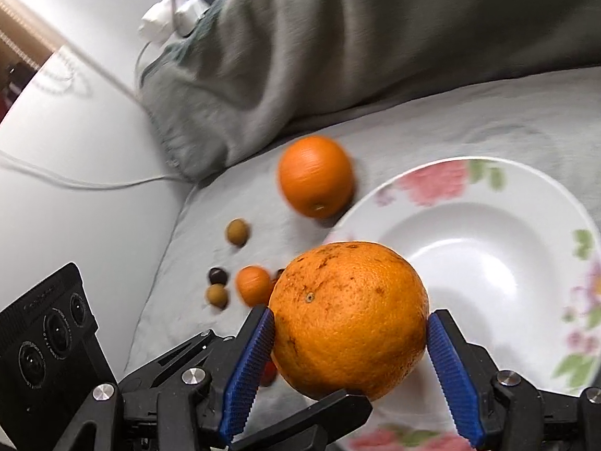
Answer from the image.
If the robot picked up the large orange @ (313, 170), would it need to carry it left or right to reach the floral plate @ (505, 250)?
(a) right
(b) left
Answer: a
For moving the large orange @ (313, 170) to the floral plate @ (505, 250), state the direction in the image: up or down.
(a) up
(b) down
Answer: b
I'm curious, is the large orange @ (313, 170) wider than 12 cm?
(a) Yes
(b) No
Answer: b
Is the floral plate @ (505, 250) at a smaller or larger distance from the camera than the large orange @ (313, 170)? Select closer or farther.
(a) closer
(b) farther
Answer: a
